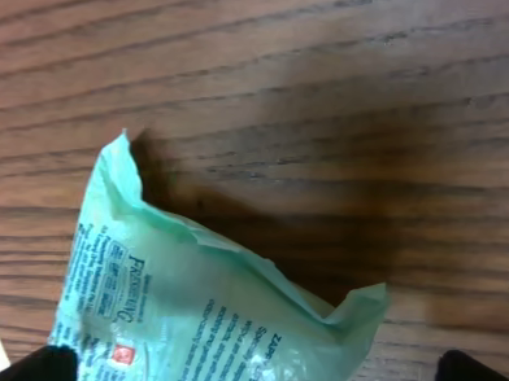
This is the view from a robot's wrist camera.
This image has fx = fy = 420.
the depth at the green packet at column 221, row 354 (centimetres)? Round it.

That's 10 centimeters.

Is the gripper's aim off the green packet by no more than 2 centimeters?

Yes.

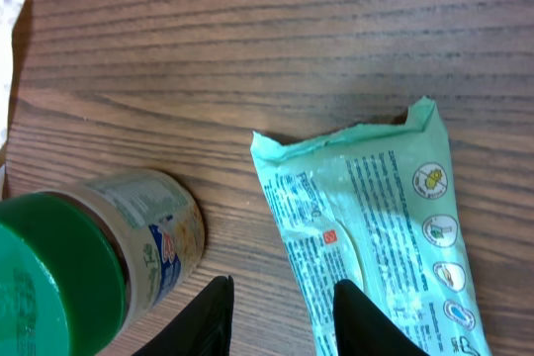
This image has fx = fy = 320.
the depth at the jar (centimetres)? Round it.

That's 10 centimeters.

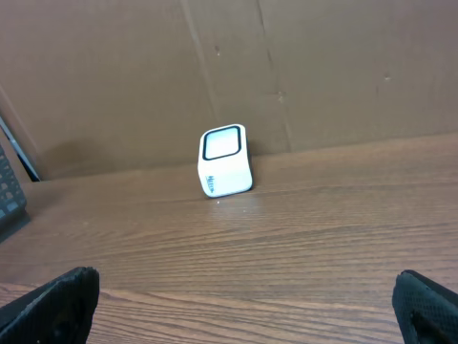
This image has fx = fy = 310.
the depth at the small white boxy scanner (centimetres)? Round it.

That's 53 centimeters.

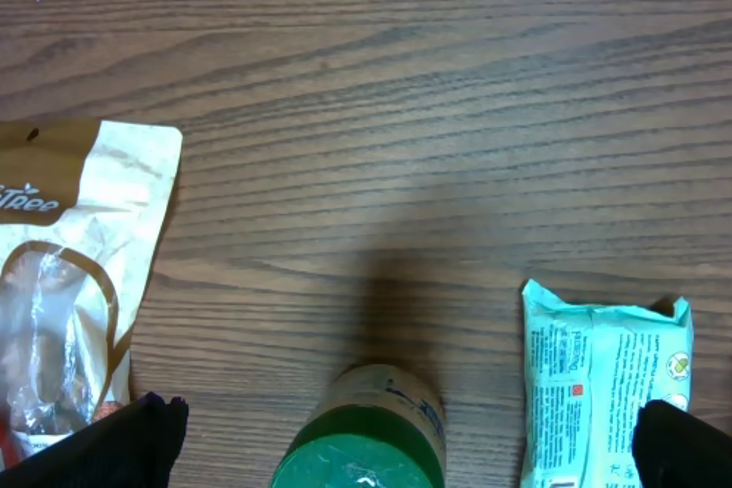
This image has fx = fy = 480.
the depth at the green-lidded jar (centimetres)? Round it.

That's 16 centimeters.

